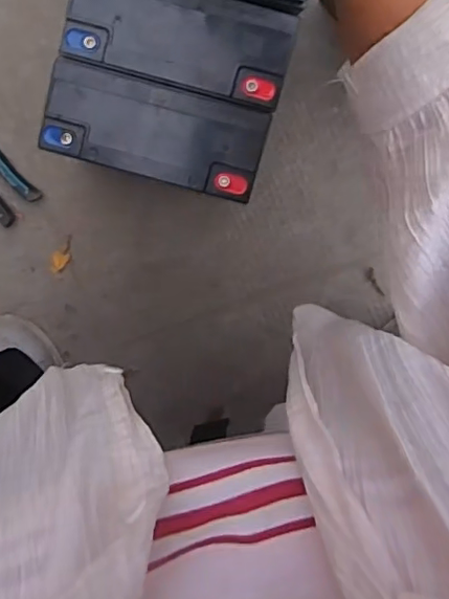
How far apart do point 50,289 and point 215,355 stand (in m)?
0.203

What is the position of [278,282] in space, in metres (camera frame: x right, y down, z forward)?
(0.060, -0.027, 0.683)

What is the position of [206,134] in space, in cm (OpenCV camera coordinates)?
(-1.5, -13.2, 44.2)

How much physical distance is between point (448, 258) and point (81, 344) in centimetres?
49.1

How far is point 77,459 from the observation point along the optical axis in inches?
11.31

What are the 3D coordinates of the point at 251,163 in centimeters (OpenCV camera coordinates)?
(2.1, -11.2, 45.8)

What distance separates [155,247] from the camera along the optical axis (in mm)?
636

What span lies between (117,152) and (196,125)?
2.61 inches

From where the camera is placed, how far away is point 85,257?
0.649 m

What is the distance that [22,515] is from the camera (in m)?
0.283

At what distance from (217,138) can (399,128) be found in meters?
0.229

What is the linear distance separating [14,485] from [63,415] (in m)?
0.057

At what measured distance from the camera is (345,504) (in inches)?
9.83

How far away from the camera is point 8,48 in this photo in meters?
0.568

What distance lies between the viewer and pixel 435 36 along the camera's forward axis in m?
0.202

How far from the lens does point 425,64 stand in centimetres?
21.0

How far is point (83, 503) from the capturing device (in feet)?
0.857
